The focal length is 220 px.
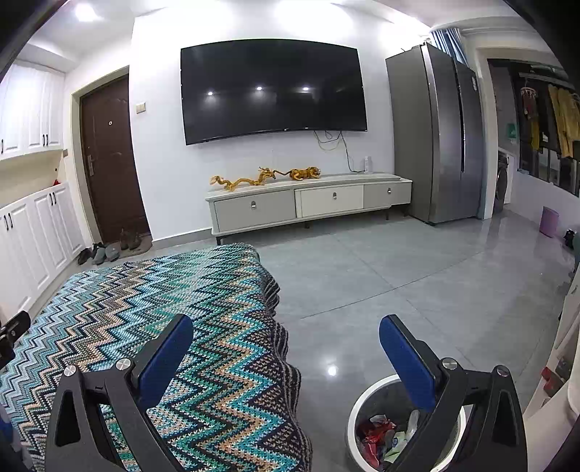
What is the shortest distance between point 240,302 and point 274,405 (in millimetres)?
174

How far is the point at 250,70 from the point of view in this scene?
4.235ft

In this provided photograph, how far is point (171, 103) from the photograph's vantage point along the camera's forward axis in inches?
50.86

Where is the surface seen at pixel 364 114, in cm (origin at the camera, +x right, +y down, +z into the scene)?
(70.7, -126.2, 165.7)

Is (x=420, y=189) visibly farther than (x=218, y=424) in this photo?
Yes

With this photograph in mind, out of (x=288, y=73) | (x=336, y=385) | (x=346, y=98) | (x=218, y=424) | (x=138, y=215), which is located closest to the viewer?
(x=218, y=424)

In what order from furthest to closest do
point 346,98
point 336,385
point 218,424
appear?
point 346,98, point 336,385, point 218,424

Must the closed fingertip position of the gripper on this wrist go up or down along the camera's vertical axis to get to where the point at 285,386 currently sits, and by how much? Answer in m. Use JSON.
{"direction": "down", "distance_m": 0.106}

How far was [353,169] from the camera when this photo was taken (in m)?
1.94

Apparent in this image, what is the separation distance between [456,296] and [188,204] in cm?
198.3

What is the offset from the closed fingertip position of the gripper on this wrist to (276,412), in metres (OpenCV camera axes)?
(-0.010, 0.113, 0.042)

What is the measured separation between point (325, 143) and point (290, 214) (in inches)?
29.30

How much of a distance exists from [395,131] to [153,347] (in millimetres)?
2466

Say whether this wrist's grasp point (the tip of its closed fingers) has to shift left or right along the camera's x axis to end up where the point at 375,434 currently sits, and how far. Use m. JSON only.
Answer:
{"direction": "right", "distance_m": 0.211}

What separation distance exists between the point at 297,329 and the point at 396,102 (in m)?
2.22

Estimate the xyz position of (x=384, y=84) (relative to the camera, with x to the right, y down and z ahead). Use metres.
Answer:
(0.983, -1.695, 1.606)

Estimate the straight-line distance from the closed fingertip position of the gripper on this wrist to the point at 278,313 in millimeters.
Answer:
900

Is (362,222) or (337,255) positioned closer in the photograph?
(337,255)

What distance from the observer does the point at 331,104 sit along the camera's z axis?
1.57 meters

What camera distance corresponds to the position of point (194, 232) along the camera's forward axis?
5.895 feet

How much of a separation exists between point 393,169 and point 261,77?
1.57 m

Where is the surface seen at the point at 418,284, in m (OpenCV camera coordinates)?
(0.720, 0.168, 1.057)

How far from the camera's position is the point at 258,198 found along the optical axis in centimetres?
154.1

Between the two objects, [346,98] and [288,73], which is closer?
[288,73]

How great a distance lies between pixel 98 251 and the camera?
1665mm

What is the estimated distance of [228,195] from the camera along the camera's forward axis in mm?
1477

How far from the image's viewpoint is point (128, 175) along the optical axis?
6.192 feet
